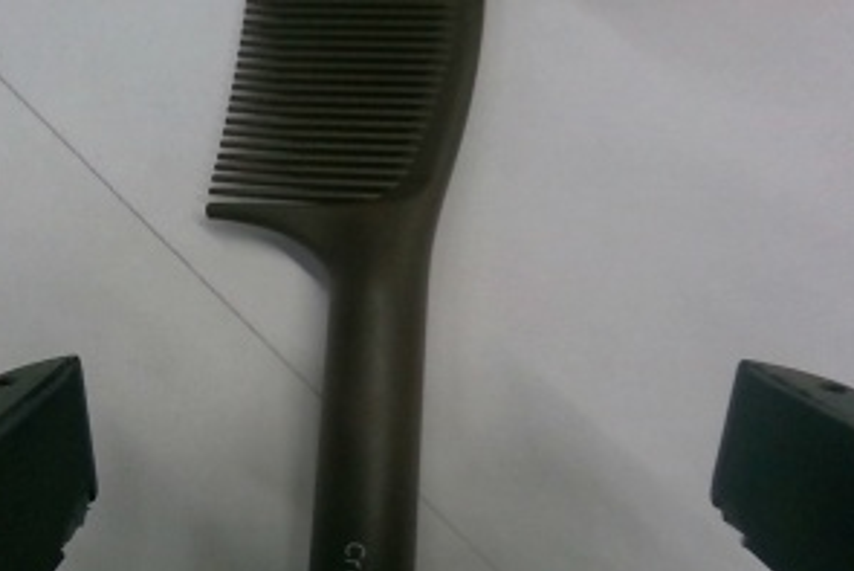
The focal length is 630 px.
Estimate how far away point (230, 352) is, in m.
0.127
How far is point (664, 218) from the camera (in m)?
0.132
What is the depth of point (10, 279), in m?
0.129
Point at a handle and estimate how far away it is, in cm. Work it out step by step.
Location: (363, 537)
Edge pixels: (319, 468), (417, 473)
Span in the image = sqrt((417 - 319)**2 + (473 - 468)**2) = 98 px
Real span ~ 1.8 cm
Depth = focal length * real span / span in the image = 630 * 1.8 / 98 = 11.6 cm
